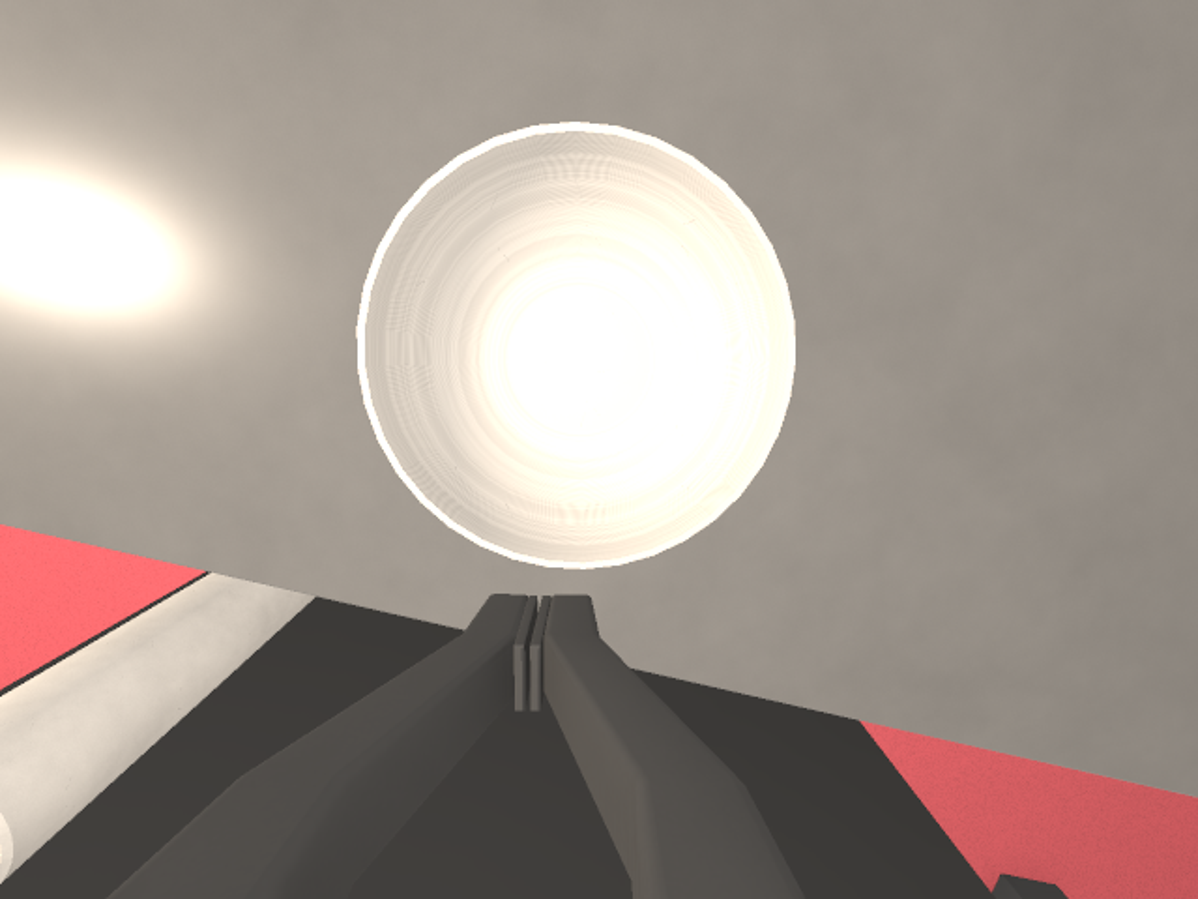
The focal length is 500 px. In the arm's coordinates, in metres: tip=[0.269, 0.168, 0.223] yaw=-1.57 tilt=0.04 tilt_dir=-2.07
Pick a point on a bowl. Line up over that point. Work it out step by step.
Bowl: at (575, 345)
Where the gripper would land: (560, 484)
Error right in the picture ~ 0.007 m
Error up in the picture ~ 0.068 m
Picture right, in the arm's axes = (cos(yaw), sin(yaw)) = (cos(-1.57), sin(-1.57)) = (0.001, -1.000)
Picture up, in the arm's axes = (-sin(yaw), cos(yaw)) = (1.000, 0.001)
Move = error right * picture right + error up * picture up = 0.007 * (0.001, -1.000) + 0.068 * (1.000, 0.001) = (0.068, -0.007) m
Goal = tip + move = (0.269, 0.168) + (0.068, -0.007) = (0.337, 0.161) m
Length of the move = sqrt(0.068**2 + (-0.007)**2) = 0.068 m
Lined up to begin with (within 0.02 m)? 0.068 >= 0.02, so no
